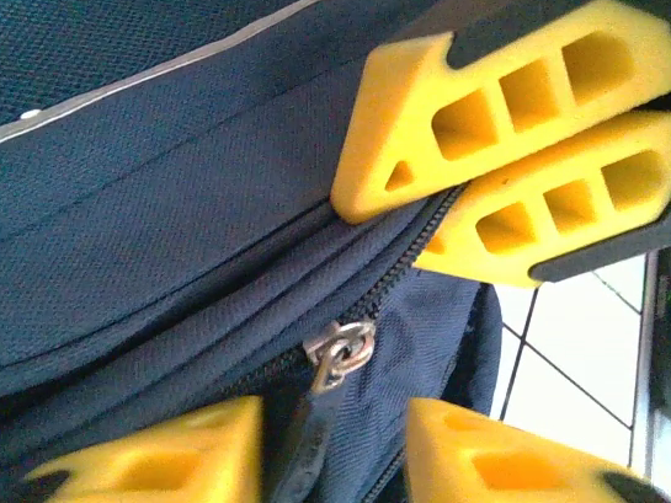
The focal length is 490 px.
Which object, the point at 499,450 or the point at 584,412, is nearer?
the point at 499,450

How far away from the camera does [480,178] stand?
0.314 ft

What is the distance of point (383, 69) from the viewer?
0.092 meters

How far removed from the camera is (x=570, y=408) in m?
0.302

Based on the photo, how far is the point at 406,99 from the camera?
0.083 metres

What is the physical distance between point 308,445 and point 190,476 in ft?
0.098

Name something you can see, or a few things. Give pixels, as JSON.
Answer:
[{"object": "metal ring", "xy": [339, 352]}]

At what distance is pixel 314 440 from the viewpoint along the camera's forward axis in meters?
0.091

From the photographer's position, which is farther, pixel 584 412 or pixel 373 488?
pixel 584 412

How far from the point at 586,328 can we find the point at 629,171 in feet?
0.918

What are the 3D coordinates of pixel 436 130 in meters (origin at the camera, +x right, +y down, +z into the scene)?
(0.020, -0.024, 0.099)

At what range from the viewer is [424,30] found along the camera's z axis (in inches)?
3.52

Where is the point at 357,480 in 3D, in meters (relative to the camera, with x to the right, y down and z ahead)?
(0.005, 0.052, 0.111)

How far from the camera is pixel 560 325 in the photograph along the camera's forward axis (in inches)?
12.96

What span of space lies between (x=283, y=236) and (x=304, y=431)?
0.037m

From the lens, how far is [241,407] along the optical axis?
83mm

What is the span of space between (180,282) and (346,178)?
3.8 centimetres

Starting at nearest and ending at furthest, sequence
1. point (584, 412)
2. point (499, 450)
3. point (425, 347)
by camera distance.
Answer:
1. point (499, 450)
2. point (425, 347)
3. point (584, 412)
